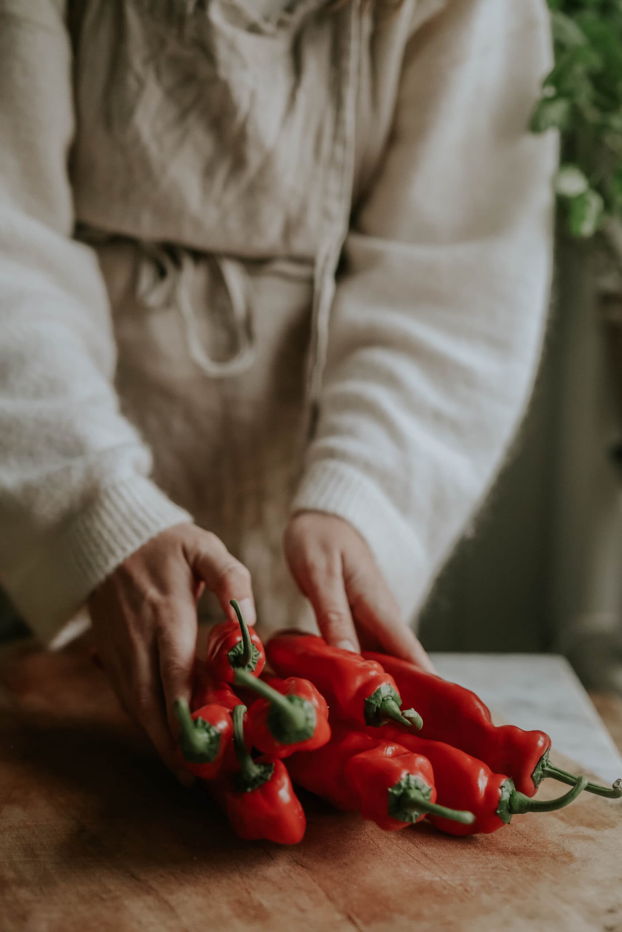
(1) What does the red pepper near column 474, row 786 measure across, in inches? Leave out the unit.
Solution: 1.8
(2) What is the distance between the camera and the red pepper near column 474, row 786, in inches? Leave out the unit.
Solution: 26.5
